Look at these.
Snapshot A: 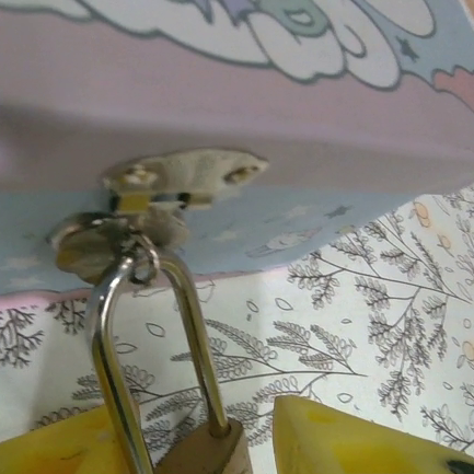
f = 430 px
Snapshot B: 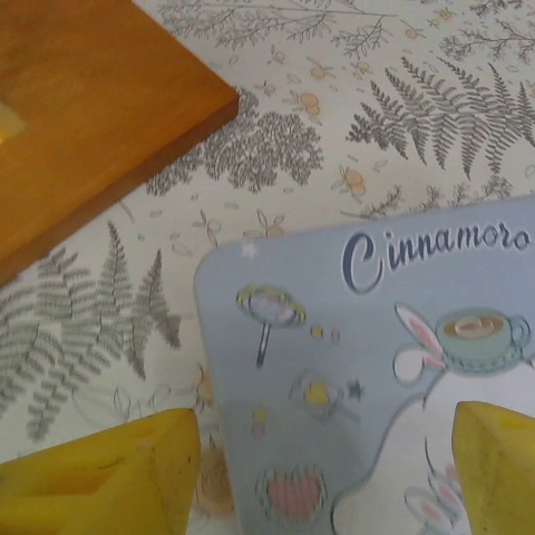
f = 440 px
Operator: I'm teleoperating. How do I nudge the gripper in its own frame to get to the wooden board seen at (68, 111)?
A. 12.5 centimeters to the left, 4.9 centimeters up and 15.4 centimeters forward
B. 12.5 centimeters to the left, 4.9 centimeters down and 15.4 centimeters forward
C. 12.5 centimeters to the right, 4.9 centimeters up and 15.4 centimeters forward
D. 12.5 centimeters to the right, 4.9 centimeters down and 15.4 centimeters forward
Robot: A.
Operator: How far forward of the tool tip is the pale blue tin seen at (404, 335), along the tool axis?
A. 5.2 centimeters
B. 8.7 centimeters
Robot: A.
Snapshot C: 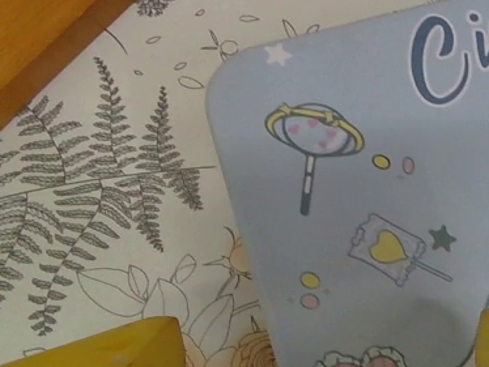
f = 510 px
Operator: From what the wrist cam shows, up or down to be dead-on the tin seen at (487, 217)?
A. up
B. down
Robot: A.
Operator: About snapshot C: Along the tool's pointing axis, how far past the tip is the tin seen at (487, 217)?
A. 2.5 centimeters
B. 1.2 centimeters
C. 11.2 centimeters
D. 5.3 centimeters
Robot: A.
